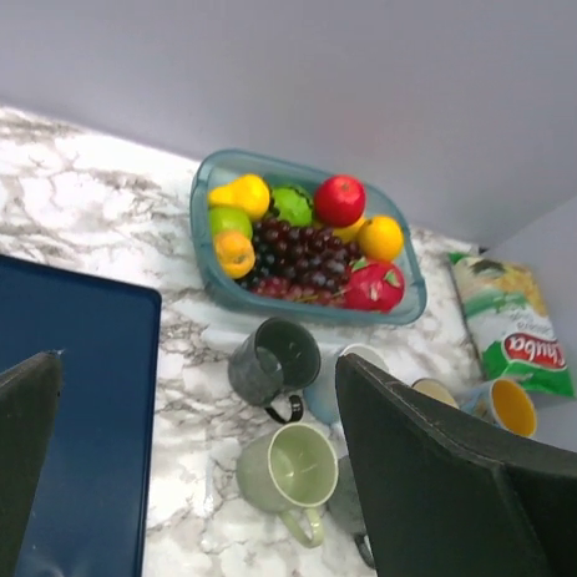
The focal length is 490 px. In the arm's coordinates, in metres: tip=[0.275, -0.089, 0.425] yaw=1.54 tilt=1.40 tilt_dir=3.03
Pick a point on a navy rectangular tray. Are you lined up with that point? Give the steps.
Navy rectangular tray: pixel (82, 545)
Spot straight below the gripper: (46, 510)
Offset right in the image ≈ 0.040 m
Offset up in the image ≈ -0.031 m
Image right, in the arm's axes = (cos(yaw), sin(yaw)) = (cos(1.54), sin(1.54)) = (0.031, 1.000)
Image up, in the arm's axes = (-sin(yaw), cos(yaw)) = (-1.000, 0.031)
Move = offset right × image right + offset up × image up = 0.040 × (0.031, 1.000) + (-0.031) × (-1.000, 0.031) = (0.032, 0.039) m
Target = tip + move = (0.275, -0.089) + (0.032, 0.039) = (0.307, -0.050) m
Length of the move = √(0.032² + 0.039²) = 0.050 m
Lined up (within 0.02 m)? 0.050 ≥ 0.02, so no
